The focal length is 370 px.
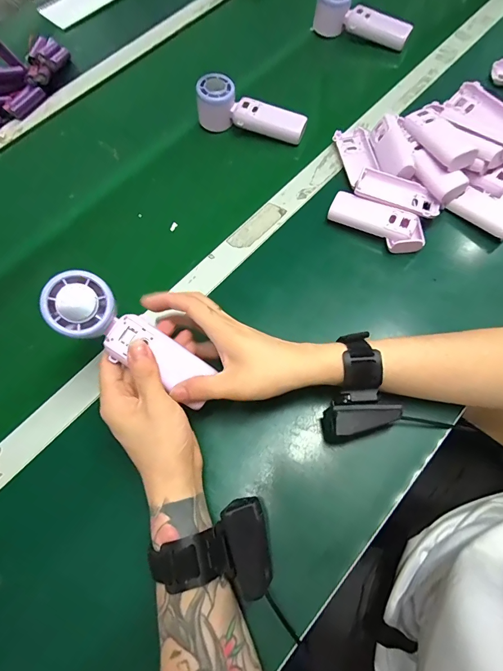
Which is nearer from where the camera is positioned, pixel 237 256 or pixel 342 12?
pixel 237 256

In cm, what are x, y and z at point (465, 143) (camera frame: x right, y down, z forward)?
(26.6, -24.0, 45.9)

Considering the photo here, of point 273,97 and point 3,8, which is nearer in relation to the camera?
point 3,8

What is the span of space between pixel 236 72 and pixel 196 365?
1.083m

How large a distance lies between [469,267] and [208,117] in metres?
0.423

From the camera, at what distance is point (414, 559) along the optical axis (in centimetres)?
41.5

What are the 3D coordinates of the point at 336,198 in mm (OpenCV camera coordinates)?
(109, -175, 470)

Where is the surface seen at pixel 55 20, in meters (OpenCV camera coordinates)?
(-0.384, -0.618, 0.723)

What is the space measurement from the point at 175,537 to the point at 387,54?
777mm

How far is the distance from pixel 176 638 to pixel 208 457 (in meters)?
0.148

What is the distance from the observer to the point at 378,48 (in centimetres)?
62.4

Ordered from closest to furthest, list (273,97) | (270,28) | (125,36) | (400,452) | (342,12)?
(400,452)
(342,12)
(125,36)
(270,28)
(273,97)

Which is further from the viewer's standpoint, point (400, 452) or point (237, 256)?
point (237, 256)

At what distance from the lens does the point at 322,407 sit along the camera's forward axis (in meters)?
0.385

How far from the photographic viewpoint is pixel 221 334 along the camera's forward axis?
332mm

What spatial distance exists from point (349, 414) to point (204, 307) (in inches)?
6.62

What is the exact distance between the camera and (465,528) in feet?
1.353

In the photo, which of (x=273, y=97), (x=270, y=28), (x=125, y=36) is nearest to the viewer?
(x=125, y=36)

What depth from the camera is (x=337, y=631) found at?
44.7 centimetres

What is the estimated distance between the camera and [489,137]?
45.0 centimetres

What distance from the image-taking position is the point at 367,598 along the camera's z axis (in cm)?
46.3

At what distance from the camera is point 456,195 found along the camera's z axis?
0.459 metres

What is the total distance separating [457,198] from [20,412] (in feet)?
2.831
